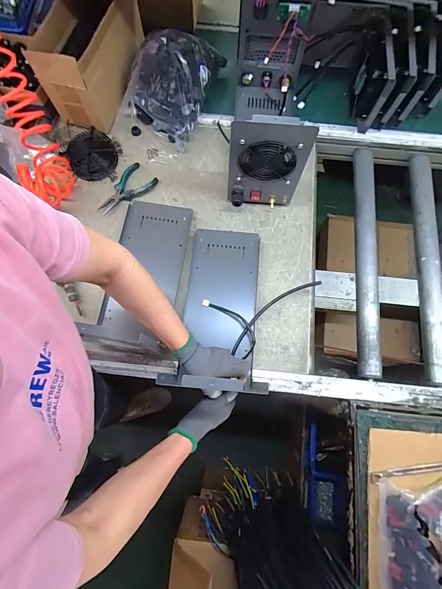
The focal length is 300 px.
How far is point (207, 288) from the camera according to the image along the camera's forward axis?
67.6 cm

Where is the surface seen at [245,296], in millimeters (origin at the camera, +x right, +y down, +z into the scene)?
(53, 5, 664)

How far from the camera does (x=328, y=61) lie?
0.84 metres

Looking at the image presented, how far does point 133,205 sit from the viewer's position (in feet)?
2.43

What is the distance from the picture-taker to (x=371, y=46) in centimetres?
75.2

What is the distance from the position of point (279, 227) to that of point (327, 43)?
52.5 centimetres

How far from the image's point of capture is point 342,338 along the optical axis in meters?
1.09

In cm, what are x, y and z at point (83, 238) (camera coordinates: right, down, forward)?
(-17.3, -7.0, 38.0)

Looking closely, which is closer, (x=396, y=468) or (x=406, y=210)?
(x=396, y=468)

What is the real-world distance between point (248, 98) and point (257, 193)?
354mm

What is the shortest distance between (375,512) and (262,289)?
18.51 inches

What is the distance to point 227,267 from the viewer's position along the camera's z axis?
0.70 m

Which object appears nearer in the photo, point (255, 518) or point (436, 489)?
point (436, 489)

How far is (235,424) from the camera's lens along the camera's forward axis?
1345mm

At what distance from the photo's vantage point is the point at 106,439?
4.155 feet

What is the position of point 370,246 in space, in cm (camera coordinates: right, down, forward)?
(36.8, -11.7, 74.3)

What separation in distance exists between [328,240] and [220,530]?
1.05m

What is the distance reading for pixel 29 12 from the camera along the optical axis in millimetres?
856

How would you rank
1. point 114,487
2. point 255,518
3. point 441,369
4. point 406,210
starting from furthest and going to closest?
point 406,210 → point 255,518 → point 441,369 → point 114,487

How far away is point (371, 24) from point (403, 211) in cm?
103.1

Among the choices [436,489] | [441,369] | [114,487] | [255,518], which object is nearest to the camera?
[114,487]

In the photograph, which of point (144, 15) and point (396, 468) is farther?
point (144, 15)

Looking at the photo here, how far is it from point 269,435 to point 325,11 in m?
1.42
